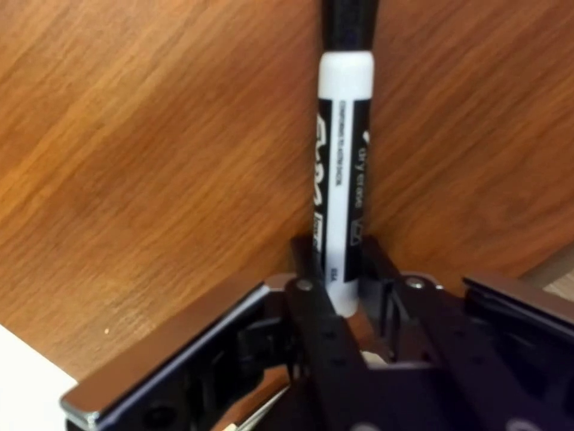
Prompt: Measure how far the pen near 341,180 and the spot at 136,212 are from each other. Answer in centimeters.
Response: 7.7 centimeters

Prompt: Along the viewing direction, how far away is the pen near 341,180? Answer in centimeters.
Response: 14.1 centimeters

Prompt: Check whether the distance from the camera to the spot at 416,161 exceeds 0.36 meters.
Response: No

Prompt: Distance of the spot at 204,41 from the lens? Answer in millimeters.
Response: 139 millimeters

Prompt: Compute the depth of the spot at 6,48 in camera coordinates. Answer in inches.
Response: 5.5 inches

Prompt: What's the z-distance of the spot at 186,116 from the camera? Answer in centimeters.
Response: 14.8 centimeters

